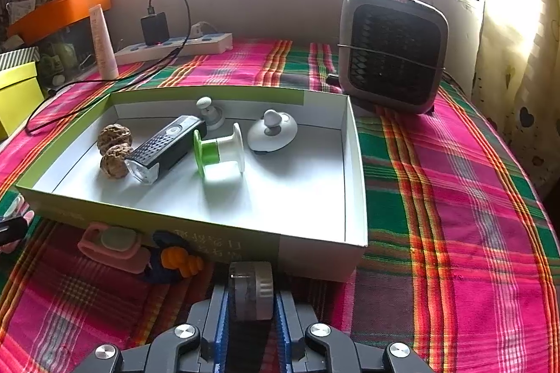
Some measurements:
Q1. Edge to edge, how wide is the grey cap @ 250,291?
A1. ~1.7 cm.

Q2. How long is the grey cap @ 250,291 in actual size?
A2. ~2.6 cm.

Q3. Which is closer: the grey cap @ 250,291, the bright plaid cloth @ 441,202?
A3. The grey cap.

